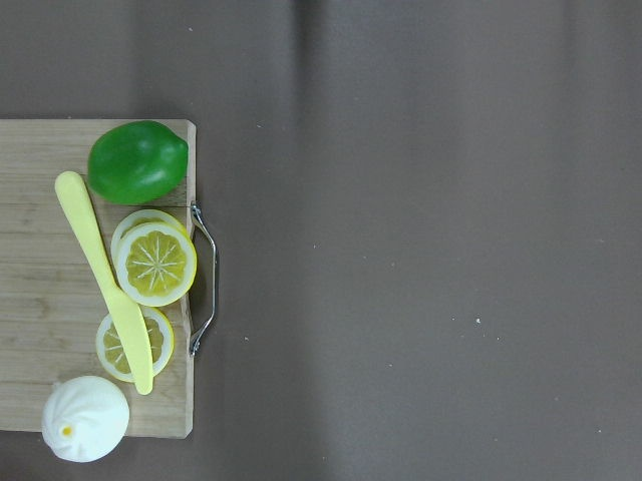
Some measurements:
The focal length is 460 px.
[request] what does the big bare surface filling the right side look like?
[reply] It's a plain dark grey surface with a few small light specks.
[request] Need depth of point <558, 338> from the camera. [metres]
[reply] 0.351
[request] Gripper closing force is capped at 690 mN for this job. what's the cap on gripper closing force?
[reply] The closing force is capped at 690 mN.
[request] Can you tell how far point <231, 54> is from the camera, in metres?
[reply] 0.358
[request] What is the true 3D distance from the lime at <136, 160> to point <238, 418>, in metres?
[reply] 0.208
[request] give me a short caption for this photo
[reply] Cutting board at edge of grey surface
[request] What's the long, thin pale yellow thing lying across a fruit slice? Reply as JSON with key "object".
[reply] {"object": "knife"}
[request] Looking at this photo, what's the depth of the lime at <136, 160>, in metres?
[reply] 0.300
